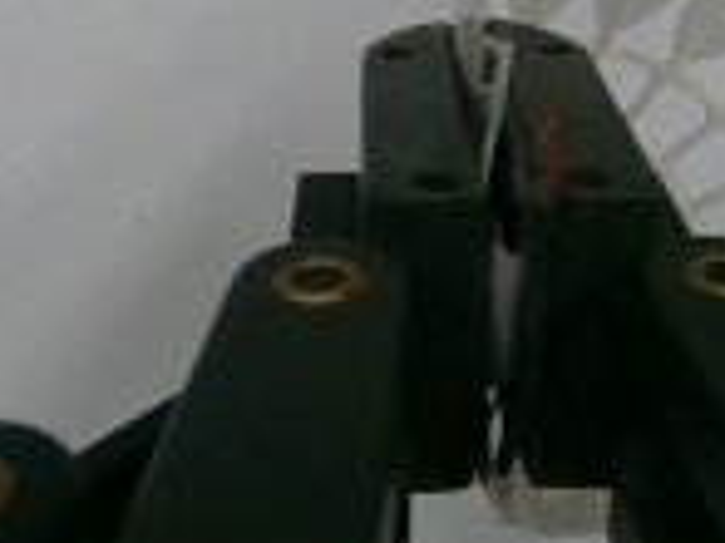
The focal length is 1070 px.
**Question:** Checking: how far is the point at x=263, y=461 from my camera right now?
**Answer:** The depth of the point at x=263, y=461 is 62 mm.

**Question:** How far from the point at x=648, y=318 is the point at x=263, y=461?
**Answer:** The point at x=263, y=461 and the point at x=648, y=318 sit about 30 mm from each other.

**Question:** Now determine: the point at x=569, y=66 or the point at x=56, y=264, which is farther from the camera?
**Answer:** Given the point at x=569, y=66 and the point at x=56, y=264, the farther one from the lens is the point at x=56, y=264.

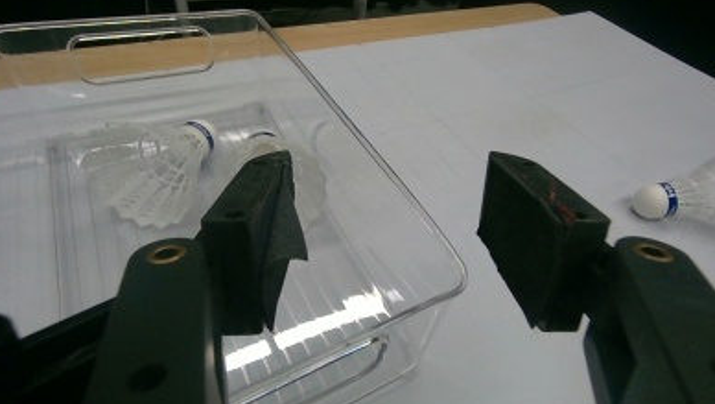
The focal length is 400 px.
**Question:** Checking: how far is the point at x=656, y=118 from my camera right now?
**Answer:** The depth of the point at x=656, y=118 is 408 mm.

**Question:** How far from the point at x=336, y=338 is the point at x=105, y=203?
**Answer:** The point at x=105, y=203 and the point at x=336, y=338 sit about 167 mm from each other.

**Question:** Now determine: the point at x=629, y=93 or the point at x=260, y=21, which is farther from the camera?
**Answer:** Given the point at x=629, y=93 and the point at x=260, y=21, the farther one from the lens is the point at x=629, y=93.

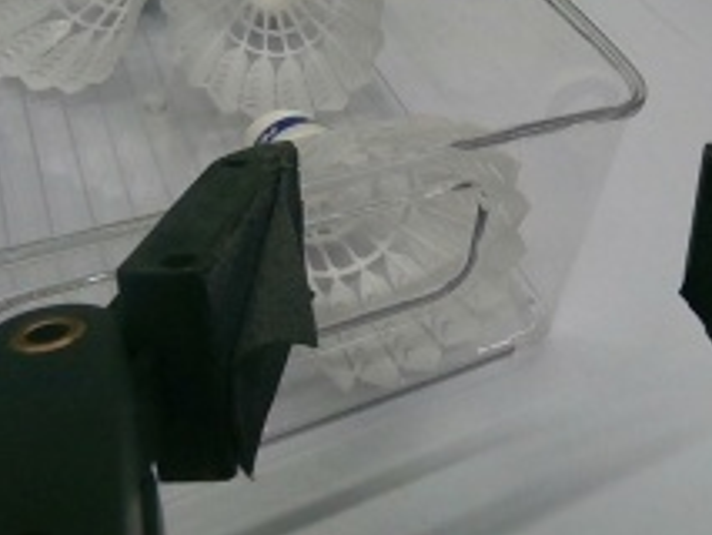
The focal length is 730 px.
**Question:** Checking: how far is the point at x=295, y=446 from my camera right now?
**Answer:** The depth of the point at x=295, y=446 is 165 mm.

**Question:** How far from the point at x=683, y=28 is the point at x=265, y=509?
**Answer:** The point at x=265, y=509 and the point at x=683, y=28 sit about 264 mm from each other.

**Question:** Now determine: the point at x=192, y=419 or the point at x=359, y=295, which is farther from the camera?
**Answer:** Given the point at x=192, y=419 and the point at x=359, y=295, the farther one from the lens is the point at x=359, y=295.

